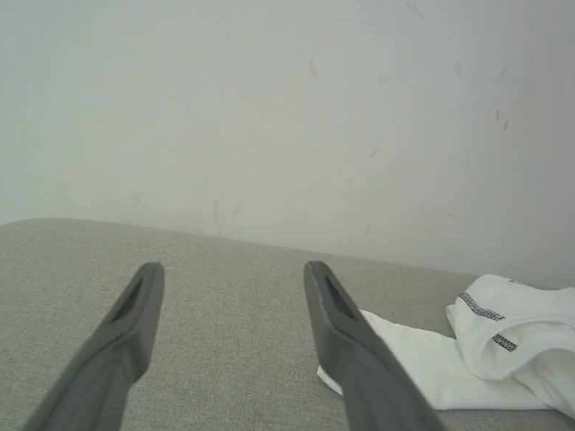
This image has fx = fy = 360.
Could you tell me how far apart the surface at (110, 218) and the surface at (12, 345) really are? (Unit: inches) It comes to 15.5 in.
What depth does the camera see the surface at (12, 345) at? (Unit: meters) Approximately 0.242 m.
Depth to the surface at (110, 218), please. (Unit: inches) Around 24.0 in.
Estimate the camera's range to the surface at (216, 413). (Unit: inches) It's roughly 8.9 in from the lens.
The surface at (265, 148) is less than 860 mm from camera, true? yes
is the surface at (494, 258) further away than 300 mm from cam yes
